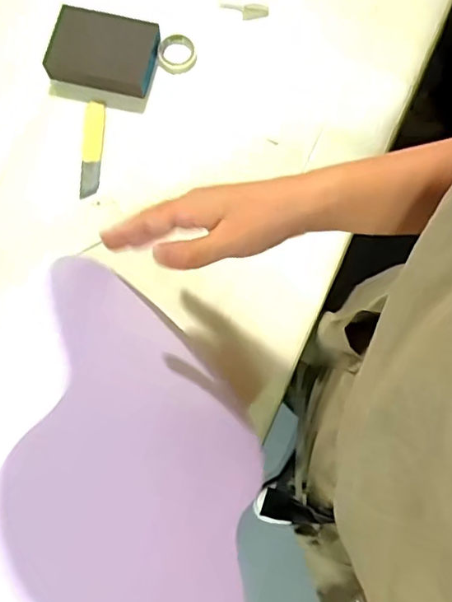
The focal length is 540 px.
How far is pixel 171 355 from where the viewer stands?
388mm

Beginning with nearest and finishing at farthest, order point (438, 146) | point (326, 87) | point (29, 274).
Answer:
1. point (438, 146)
2. point (29, 274)
3. point (326, 87)

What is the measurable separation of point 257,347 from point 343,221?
0.554 feet

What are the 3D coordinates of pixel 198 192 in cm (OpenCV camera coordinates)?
(-1.8, -7.1, 35.5)

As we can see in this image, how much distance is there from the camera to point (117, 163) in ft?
1.74

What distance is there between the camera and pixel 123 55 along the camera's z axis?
0.53m

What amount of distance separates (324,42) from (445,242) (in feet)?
1.27

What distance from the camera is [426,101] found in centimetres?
127.0

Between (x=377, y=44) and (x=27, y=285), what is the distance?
0.42 metres

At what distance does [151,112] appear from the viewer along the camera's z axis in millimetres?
546

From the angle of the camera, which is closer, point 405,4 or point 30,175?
point 30,175

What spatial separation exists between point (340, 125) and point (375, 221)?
0.22 m

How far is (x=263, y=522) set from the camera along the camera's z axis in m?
0.58

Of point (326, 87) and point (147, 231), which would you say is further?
point (326, 87)

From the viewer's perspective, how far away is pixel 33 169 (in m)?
0.53

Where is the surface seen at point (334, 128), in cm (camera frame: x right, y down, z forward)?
(11.1, -17.6, 55.1)

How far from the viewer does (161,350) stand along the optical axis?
0.38m

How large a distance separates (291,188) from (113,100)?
0.903 feet

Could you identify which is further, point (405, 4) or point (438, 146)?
point (405, 4)

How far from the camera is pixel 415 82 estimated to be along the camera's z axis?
1.835 feet

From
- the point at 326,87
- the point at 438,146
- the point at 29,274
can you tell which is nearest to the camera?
the point at 438,146

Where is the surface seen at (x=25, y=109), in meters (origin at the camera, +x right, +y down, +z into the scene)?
(-0.200, -0.191, 0.544)

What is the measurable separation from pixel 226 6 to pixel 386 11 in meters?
0.18
